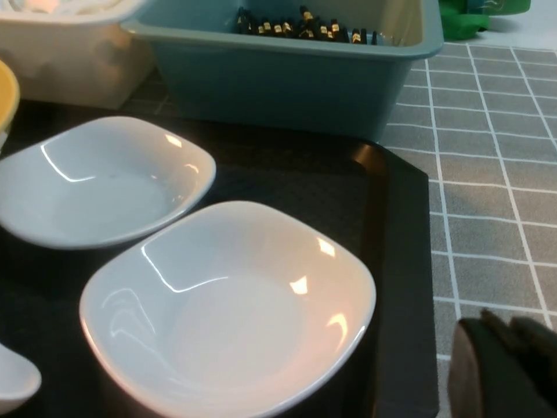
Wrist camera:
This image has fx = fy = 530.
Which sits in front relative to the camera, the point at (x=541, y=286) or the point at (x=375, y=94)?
The point at (x=541, y=286).
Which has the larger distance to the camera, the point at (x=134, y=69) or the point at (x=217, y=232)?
The point at (x=134, y=69).
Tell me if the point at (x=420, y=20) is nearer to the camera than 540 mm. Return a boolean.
True
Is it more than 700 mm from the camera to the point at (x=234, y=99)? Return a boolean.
False
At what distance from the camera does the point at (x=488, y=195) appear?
366 mm.
